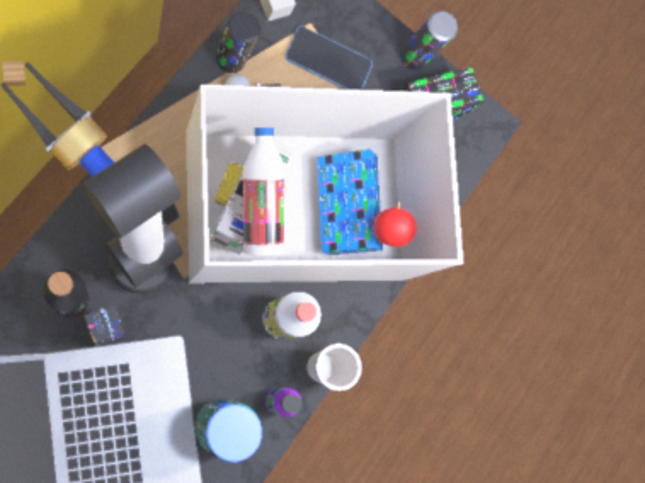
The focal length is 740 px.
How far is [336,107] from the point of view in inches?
45.93

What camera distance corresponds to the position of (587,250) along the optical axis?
2.462m

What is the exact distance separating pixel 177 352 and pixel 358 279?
0.331 meters

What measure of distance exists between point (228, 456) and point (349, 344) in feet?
1.024

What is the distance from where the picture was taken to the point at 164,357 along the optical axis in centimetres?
117.1

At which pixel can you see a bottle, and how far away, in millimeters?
(65, 293), 937 millimeters

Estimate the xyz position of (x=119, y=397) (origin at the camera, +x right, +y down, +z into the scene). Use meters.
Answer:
(-0.320, 0.246, 1.141)

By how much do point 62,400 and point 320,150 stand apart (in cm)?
60.5

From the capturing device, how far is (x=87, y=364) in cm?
113.6

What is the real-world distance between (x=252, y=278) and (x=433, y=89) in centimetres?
45.9

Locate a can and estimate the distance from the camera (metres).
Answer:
(429, 39), 1.280 metres

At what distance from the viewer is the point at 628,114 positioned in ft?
8.499

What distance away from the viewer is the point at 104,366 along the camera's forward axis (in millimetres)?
1142

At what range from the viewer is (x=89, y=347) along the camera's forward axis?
1.142 meters

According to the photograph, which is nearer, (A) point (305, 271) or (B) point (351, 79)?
(A) point (305, 271)

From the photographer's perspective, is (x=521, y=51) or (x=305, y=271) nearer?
(x=305, y=271)

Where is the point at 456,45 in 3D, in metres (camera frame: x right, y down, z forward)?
(0.430, -0.635, 2.456)

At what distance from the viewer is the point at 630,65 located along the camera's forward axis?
2.625 m
